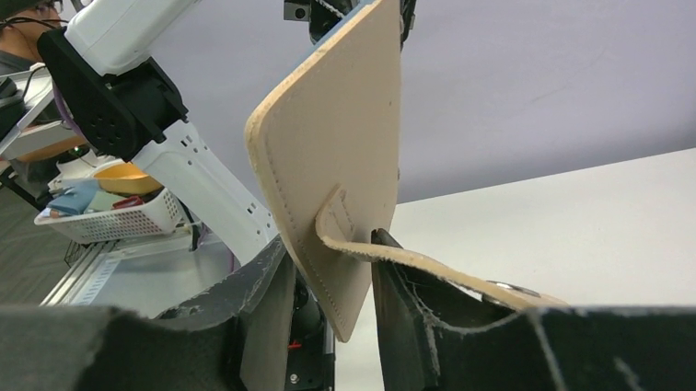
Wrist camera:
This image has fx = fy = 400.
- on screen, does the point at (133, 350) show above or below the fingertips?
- below
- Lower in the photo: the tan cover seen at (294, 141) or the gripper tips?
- the gripper tips
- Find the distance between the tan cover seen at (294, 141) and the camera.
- 9.8 cm
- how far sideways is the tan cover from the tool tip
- left 0.9 cm
